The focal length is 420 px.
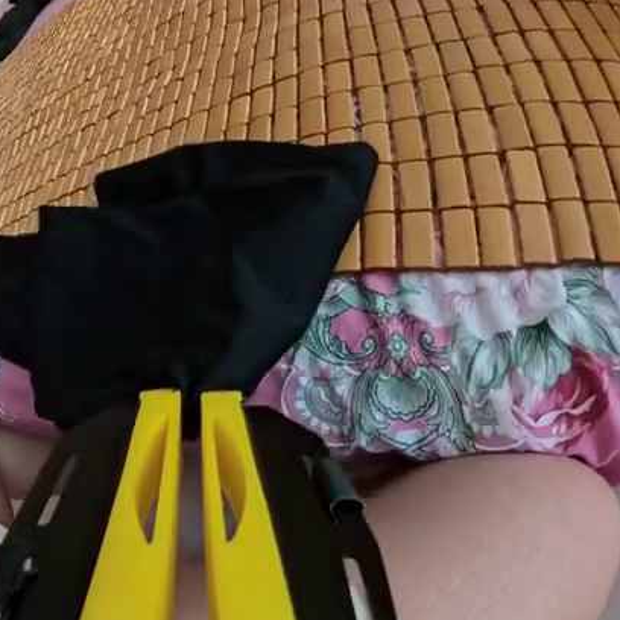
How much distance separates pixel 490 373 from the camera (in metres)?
0.25

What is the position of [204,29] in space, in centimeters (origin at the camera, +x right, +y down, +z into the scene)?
(-11.0, -37.0, 49.1)

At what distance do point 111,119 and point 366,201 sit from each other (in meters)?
0.40

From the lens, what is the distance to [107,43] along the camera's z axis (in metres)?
0.60

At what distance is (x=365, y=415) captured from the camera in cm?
27.8

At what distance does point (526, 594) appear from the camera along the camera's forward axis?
6.33 inches

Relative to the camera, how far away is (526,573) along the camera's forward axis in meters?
0.17

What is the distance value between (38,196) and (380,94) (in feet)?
1.51

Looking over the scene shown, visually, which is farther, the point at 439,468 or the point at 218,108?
the point at 218,108

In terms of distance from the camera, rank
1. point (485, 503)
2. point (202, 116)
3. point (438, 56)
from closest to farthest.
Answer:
point (485, 503) → point (438, 56) → point (202, 116)

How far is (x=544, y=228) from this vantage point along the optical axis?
0.845 feet

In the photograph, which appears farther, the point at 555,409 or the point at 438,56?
the point at 438,56

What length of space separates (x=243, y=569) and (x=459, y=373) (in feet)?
0.71

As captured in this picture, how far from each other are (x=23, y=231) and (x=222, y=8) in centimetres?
40.7

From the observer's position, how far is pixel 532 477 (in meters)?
0.22

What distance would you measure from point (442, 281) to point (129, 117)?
42.9 centimetres

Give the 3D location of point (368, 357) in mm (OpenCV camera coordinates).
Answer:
(38, 30, 278)

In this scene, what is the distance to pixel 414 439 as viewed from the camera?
27.4cm

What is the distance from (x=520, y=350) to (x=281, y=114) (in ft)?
0.89

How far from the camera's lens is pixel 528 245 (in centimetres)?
25.8

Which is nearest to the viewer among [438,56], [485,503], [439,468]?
[485,503]

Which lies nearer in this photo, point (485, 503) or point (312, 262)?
point (485, 503)

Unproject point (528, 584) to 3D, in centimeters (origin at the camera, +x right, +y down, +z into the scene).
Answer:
(11.1, 11.7, 16.4)
